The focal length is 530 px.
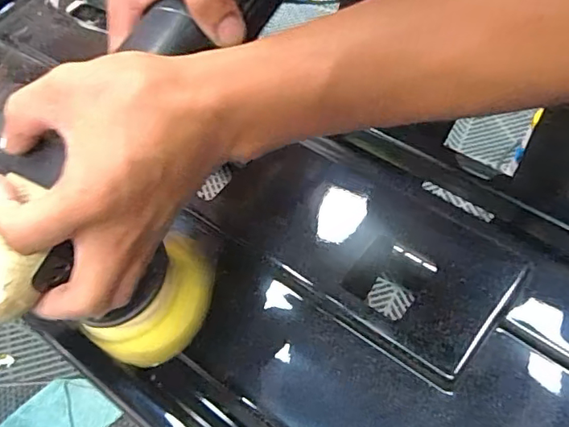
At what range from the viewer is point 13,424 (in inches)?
29.46

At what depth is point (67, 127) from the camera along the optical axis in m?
0.249

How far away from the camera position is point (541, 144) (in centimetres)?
54.0

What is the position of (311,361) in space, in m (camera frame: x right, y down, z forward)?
(0.020, 0.119, 0.414)

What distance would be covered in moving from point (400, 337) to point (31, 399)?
662 millimetres

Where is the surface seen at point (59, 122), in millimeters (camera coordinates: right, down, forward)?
(-108, -42, 251)

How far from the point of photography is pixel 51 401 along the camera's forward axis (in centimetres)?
77.7

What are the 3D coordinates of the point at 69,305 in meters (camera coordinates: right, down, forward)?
(-0.113, 0.048, 0.263)

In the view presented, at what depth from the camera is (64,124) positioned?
25.0 cm

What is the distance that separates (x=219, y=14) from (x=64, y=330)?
0.228 meters

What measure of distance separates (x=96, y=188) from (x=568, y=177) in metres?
0.433

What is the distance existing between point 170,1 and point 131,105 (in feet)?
0.374

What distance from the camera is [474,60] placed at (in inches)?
9.29

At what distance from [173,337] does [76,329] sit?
2.84 inches

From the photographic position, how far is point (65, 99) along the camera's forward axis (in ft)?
0.832

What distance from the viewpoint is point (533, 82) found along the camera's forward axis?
0.236 meters

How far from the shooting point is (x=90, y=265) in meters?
0.257
